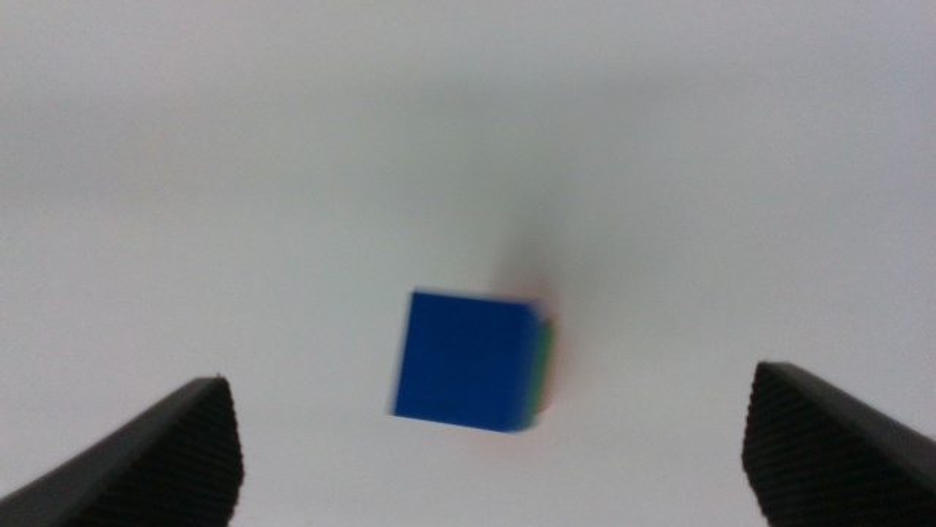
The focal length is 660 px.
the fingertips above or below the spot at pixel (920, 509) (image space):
above
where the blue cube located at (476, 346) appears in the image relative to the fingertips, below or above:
above
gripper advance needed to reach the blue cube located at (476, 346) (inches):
5.8
